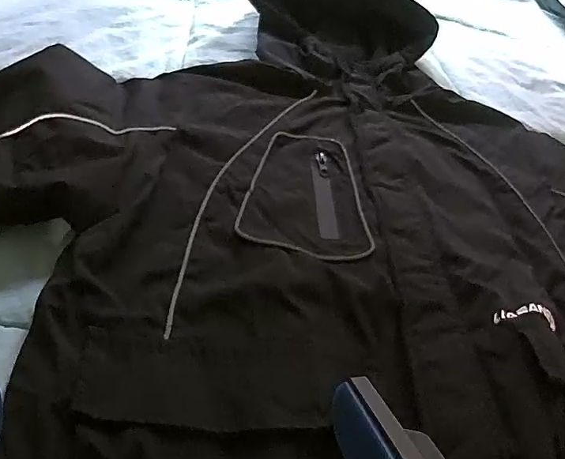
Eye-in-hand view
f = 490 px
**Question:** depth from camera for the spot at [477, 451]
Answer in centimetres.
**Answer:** Approximately 24.6 cm

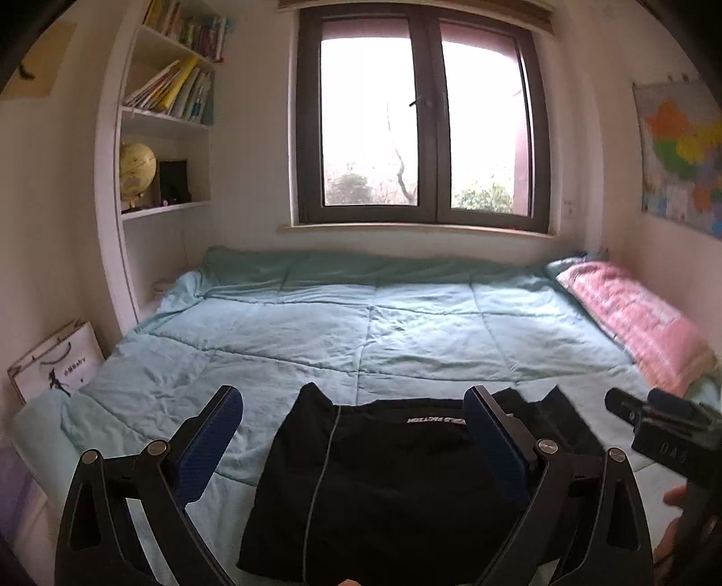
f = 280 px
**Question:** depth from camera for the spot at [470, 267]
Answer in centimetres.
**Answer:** Approximately 106.0 cm

